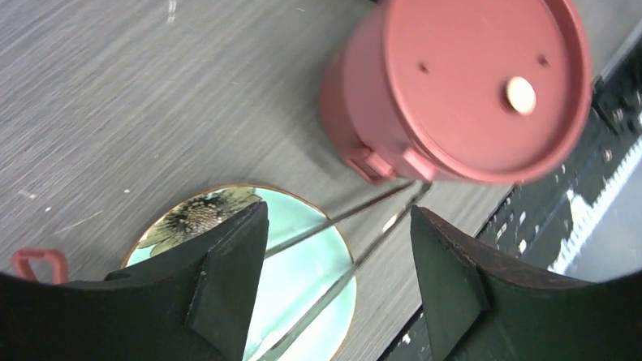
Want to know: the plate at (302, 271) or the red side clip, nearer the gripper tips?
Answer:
the plate
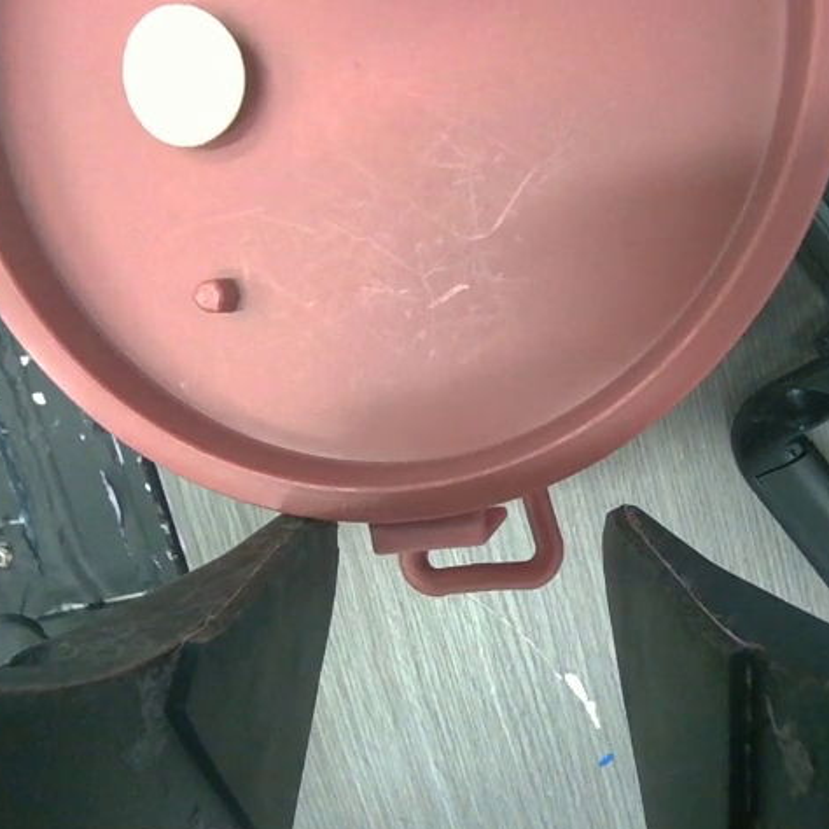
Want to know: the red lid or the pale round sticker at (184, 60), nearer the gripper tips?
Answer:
the red lid
